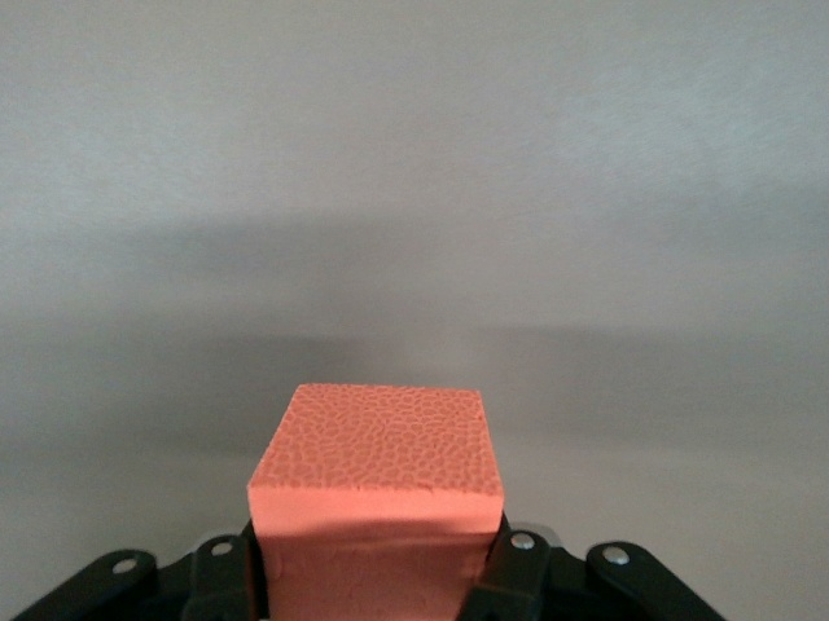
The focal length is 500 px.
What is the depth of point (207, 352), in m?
0.288
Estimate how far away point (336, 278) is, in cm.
27.4
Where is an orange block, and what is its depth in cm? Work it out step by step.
Pixel: (376, 492)
Edge pixels: (249, 502), (503, 502)
Span in pixels = 503 - 249 = 254 px
Physical span ≈ 5.8 cm
Depth = focal length × physical span / span in pixels = 500 × 5.8 / 254 = 11.4 cm
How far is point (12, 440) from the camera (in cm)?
31.5
